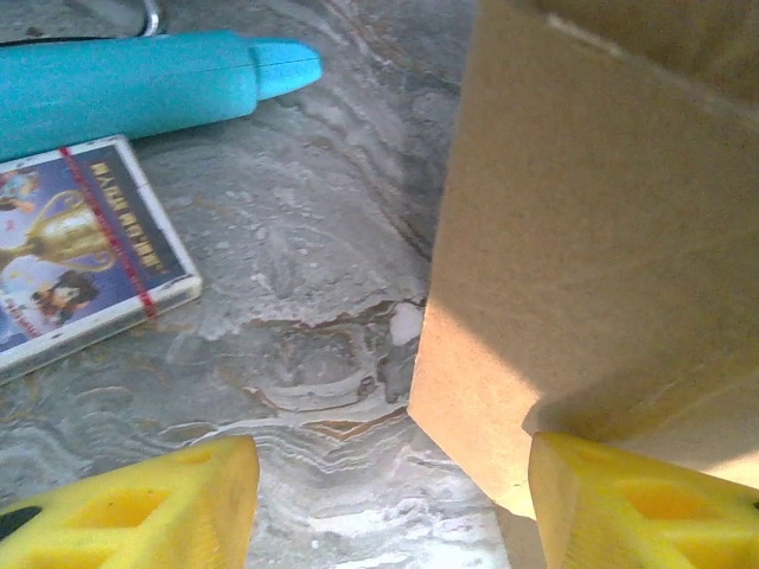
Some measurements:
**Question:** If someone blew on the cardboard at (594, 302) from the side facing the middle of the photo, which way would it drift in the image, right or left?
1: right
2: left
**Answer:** 1

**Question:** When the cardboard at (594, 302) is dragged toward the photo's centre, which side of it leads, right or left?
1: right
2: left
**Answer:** 2

